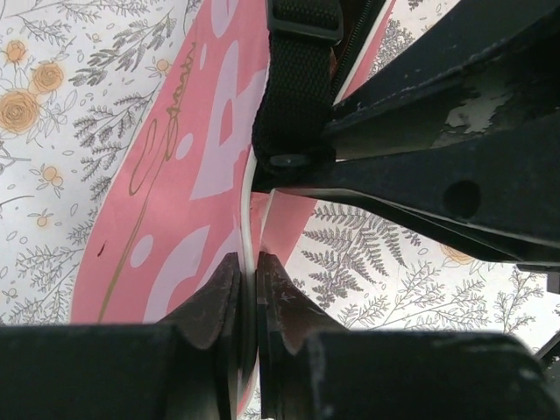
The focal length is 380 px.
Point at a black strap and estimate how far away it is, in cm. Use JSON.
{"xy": [304, 21], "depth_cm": 10.8}
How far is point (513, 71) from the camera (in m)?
0.078
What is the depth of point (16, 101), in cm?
33.5
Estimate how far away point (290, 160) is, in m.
0.114
